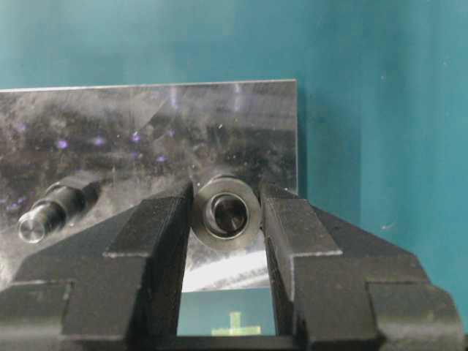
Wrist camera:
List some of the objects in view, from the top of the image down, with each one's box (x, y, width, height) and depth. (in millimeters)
- shiny metal plate: [0, 80, 297, 211], 214 mm
- metal bolt: [18, 173, 81, 71], 190 mm

